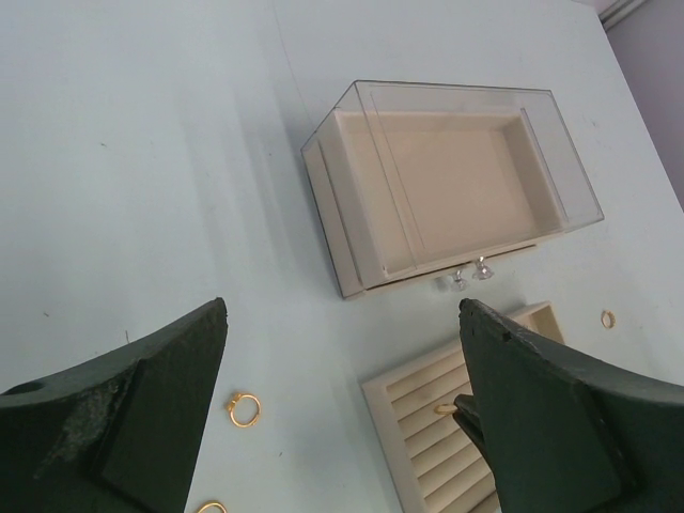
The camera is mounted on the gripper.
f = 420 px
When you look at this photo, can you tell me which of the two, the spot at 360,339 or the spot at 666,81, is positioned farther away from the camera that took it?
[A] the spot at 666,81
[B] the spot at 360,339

[A] the spot at 666,81

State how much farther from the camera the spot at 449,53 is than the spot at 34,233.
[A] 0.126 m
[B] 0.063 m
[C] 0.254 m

[C] 0.254 m

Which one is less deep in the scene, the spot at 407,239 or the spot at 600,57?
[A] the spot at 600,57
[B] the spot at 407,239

[B] the spot at 407,239

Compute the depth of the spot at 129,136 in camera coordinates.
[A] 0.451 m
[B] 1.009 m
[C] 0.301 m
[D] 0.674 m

[C] 0.301 m

